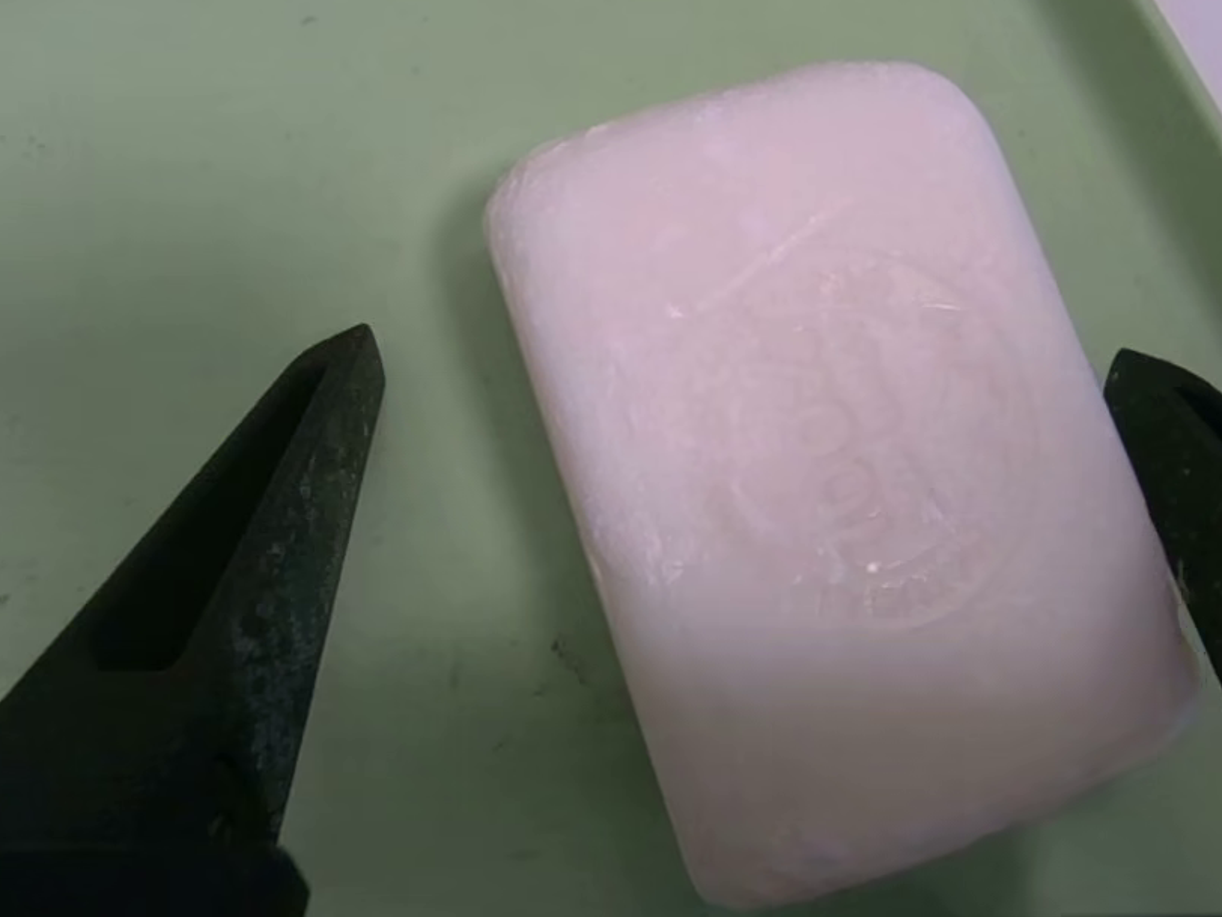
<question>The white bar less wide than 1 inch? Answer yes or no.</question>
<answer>no</answer>
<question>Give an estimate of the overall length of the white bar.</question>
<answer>Probably 3 inches.</answer>
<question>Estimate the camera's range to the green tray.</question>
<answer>It's about 5 inches away.</answer>
